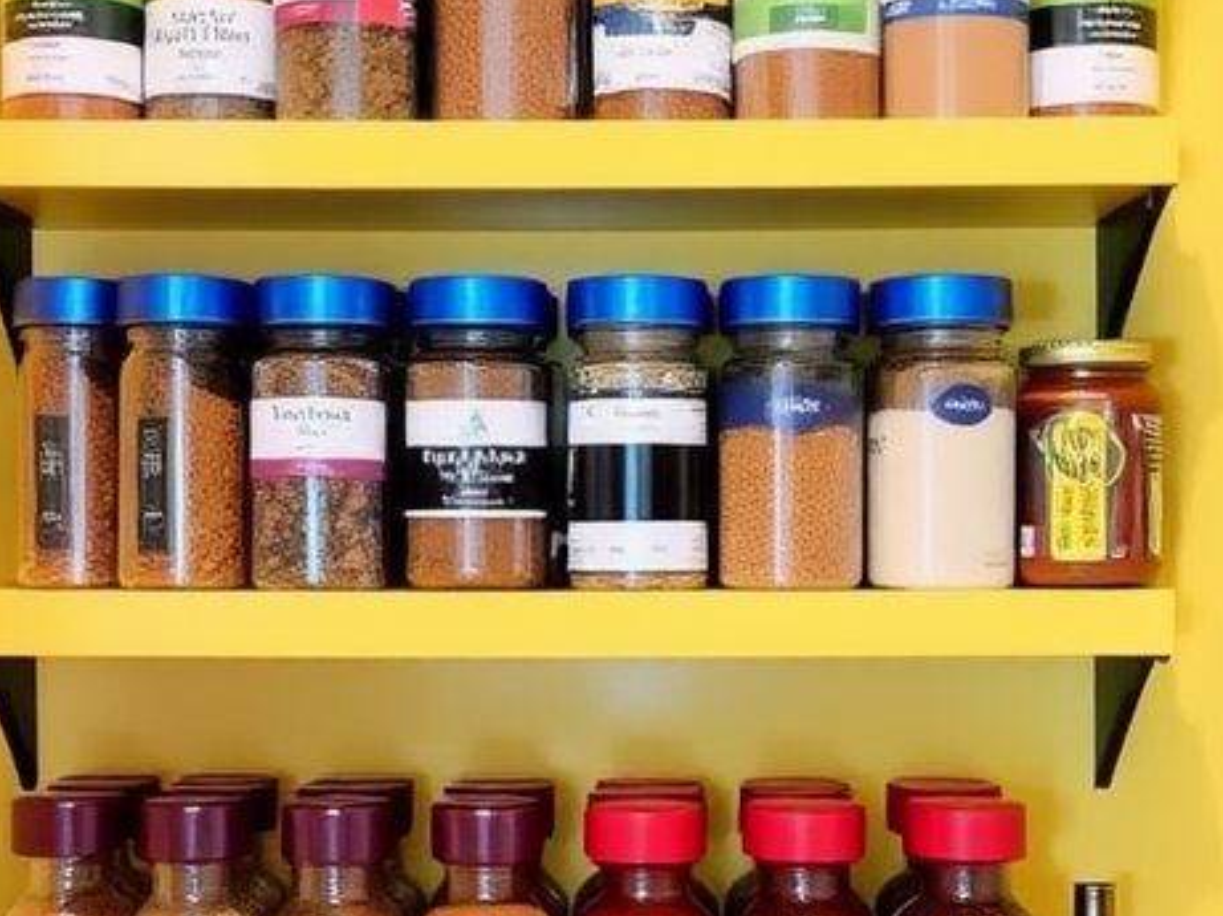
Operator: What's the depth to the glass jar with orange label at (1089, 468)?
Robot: 36.9 inches.
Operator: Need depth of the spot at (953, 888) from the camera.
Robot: 37.8 inches.
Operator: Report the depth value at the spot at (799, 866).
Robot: 37.4 inches.
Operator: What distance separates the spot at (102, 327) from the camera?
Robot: 38.0 inches.
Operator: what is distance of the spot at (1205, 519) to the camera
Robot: 39.9 inches.
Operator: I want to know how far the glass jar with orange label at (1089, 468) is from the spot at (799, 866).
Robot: 6.4 inches.
